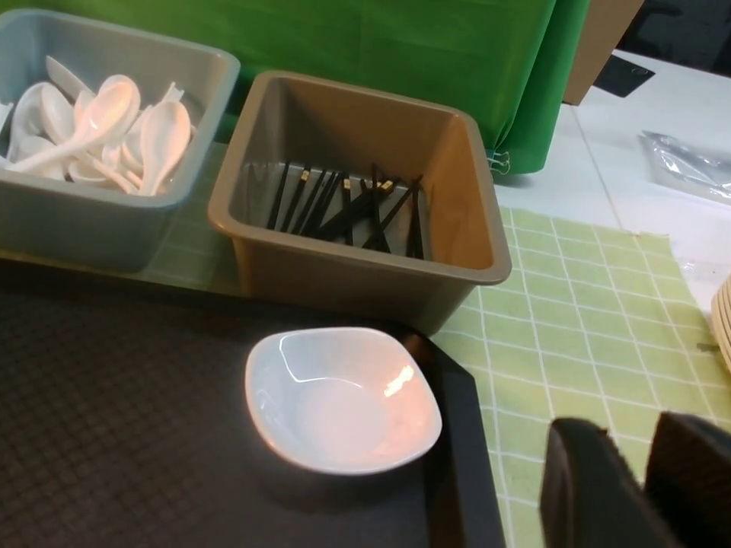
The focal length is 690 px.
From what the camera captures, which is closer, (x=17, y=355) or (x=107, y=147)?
(x=17, y=355)

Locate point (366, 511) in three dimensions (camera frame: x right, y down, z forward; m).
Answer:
(0.001, 0.146, 0.422)

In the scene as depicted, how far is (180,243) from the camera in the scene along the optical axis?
0.61 metres

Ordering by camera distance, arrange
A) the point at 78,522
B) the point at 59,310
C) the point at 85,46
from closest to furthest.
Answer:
the point at 78,522
the point at 59,310
the point at 85,46

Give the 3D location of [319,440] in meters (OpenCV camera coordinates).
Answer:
(-0.030, 0.109, 0.451)

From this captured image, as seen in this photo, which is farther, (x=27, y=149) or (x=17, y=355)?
(x=27, y=149)

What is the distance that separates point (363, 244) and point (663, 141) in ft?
2.05

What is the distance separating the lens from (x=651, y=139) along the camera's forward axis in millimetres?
1047

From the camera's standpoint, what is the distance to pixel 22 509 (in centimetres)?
38.7

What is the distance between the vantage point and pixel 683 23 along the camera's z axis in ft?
7.85

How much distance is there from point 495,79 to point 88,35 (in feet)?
1.34

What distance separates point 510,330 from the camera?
604 mm

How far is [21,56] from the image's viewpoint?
2.116 ft

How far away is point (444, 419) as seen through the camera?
46.1 centimetres

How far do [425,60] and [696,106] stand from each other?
715 mm

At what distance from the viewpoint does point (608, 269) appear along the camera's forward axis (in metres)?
0.71

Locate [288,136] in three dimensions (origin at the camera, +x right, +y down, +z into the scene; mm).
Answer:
(-80, -143, 724)

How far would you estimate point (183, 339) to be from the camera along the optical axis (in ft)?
1.69

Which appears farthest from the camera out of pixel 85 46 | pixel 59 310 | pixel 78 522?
pixel 85 46

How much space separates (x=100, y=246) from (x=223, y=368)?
0.14 metres

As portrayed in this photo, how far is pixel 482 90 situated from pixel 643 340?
1.008 ft

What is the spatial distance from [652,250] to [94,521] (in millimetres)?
623
